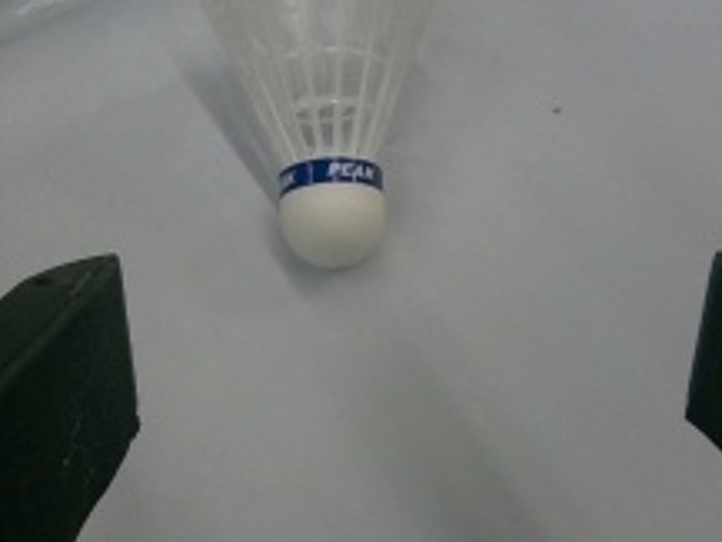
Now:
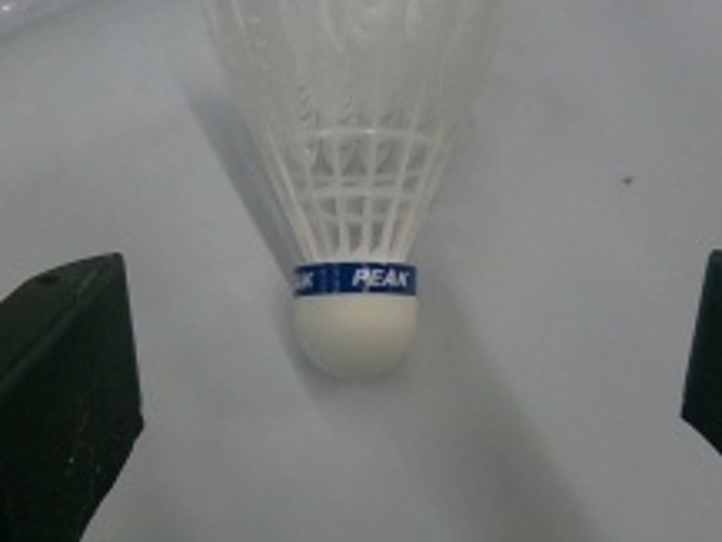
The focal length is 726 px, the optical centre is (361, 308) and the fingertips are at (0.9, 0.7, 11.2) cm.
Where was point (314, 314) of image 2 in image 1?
[295, 204]
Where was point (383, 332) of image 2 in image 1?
[356, 216]
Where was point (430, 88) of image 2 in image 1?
[382, 15]
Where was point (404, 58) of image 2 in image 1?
out of view
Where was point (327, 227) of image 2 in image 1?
[303, 131]
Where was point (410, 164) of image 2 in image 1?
[370, 79]
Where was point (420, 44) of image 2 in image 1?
out of view
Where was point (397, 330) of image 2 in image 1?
[368, 216]
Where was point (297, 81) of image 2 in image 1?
[274, 14]
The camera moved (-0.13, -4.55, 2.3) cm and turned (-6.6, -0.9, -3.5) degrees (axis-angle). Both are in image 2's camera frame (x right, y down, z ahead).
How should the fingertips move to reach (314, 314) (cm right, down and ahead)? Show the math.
Same point in image 1: (295, 204)
Lens distortion: small
Without the rotation = (295, 204) rotated by (6.6, 0.9, 3.5) degrees = (314, 113)
Shift in y = 113 - 314 = -201 px
Pixels from centre = 113 - 308 = -195 px
Depth = (focal length * move down - pixels from centre * move ahead) / shift = (726 * (-4.55) - (-195) * 2.3) / (-201) = (-3303.3 - (-448.5)) / (-201) = -2854.8 / (-201) = 14.2 cm
Right of the camera = (x - centre x) * depth / focal length = (314 - 361) * 14.2 / 726 = -0.9 cm
Down from the camera = (y - centre y) * depth / focal length = (314 - 308) * 14.2 / 726 = 0.1 cm
Offset = (right, down, depth) - fingertips = (-0.9, 0.1, 14.2) - (0.9, 0.7, 11.2) = (-1.8, -0.6, 3.0) cm
Is that point where the fingertips would close? no
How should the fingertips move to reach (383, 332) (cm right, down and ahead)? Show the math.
Same point in image 1: (356, 216)
Lens distortion: small
Without the rotation = (356, 216) rotated by (6.6, 0.9, 3.5) degrees = (376, 130)
Shift in y = 130 - 332 = -202 px
Pixels from centre = 130 - 308 = -178 px
Depth = (focal length * move down - pixels from centre * move ahead) / shift = (726 * (-4.55) - (-178) * 2.3) / (-202) = (-3303.3 - (-409.4)) / (-202) = -2893.9 / (-202) = 14.3 cm
Right of the camera = (x - centre x) * depth / focal length = (383 - 361) * 14.3 / 726 = 0.4 cm
Down from the camera = (y - centre y) * depth / focal length = (332 - 308) * 14.3 / 726 = 0.5 cm
Offset = (right, down, depth) - fingertips = (0.4, 0.5, 14.3) - (0.9, 0.7, 11.2) = (-0.5, -0.2, 3.1) cm
Is that point where the fingertips would close? no
